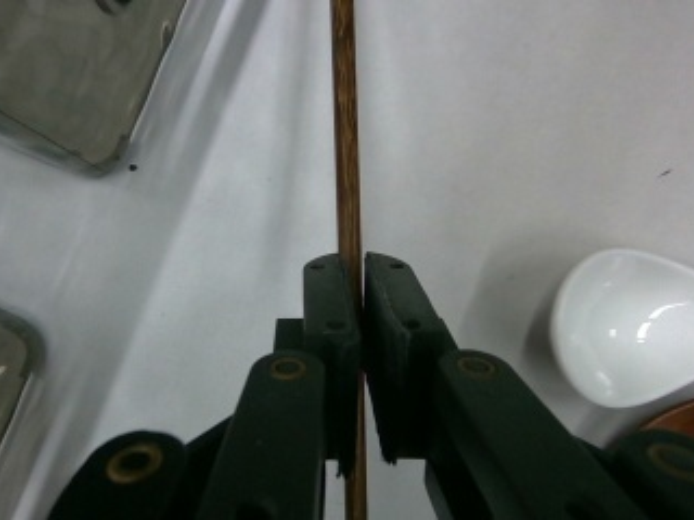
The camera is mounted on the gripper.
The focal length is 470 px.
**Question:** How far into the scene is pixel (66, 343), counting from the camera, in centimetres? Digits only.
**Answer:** 13.0

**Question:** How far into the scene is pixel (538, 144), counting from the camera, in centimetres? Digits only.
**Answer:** 14.9

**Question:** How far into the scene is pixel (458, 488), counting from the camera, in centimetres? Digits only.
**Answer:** 6.7

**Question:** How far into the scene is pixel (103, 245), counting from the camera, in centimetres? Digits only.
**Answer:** 13.3

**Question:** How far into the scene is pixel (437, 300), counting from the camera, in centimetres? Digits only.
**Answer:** 14.3

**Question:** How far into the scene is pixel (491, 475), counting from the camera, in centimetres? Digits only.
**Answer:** 5.5

